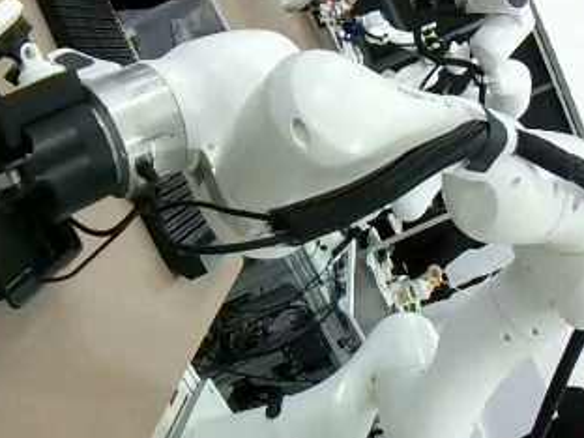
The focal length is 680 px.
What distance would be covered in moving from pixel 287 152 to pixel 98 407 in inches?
13.52

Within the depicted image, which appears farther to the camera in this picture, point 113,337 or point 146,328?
point 146,328

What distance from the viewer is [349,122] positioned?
0.40m

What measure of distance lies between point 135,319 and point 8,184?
0.37 metres

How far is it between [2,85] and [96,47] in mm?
231

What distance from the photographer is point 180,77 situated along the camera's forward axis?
1.535ft

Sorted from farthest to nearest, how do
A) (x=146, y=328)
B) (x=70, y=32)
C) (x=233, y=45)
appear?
(x=70, y=32)
(x=146, y=328)
(x=233, y=45)

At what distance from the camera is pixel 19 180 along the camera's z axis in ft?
1.31

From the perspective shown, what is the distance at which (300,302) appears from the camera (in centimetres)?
242.9

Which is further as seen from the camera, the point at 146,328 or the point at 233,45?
the point at 146,328

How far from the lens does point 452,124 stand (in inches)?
17.36

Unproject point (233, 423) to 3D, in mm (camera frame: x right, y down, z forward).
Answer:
(-90, 304, 973)

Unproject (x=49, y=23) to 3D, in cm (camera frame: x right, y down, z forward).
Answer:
(-31.6, -25.6, 81.8)

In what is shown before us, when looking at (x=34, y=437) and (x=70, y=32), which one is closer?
(x=34, y=437)

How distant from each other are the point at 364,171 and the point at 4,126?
0.763 ft

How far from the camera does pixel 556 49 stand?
408.1cm

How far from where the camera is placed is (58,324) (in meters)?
0.61

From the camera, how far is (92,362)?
630 mm

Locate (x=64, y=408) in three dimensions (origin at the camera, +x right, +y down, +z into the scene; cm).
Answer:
(-20.4, 16.5, 56.1)

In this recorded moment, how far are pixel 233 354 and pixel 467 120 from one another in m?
2.15

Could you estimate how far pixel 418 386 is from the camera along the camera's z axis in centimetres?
87.8

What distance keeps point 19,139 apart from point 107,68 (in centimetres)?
9.2

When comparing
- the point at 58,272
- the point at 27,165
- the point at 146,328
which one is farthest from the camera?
the point at 146,328
